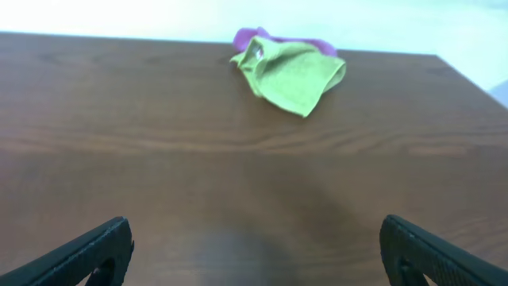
Operator: Is the yellow-green cloth @ (290, 72) narrow enough to fit between gripper fingers opened all the way to 300 mm? Answer yes or no.
Robot: yes
Operator: Given the location of the purple cloth @ (239, 40), what camera-frame translation (left/right, up/down, forward/back) would bring the yellow-green cloth @ (290, 72) to it? Roughly is fine.
Robot: left 89 mm, then up 93 mm, then forward 104 mm
